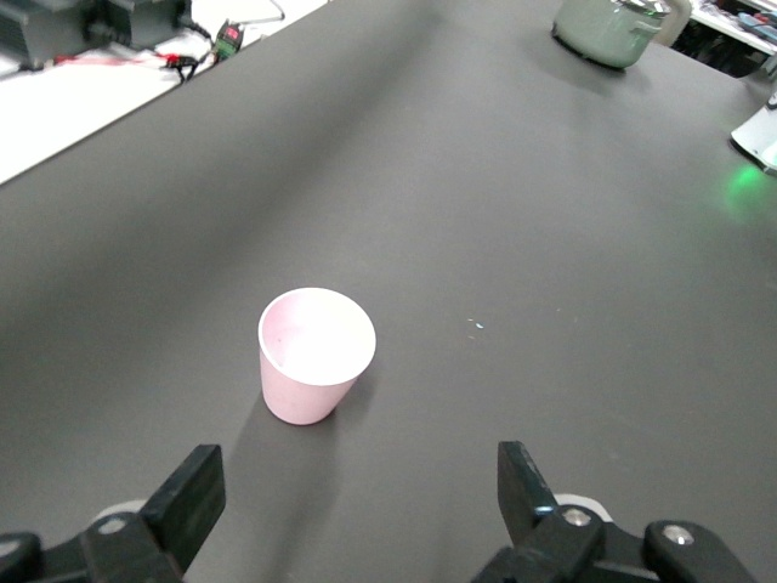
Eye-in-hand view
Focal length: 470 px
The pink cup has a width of 2.8 inches.
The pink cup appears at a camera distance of 14.3 inches.
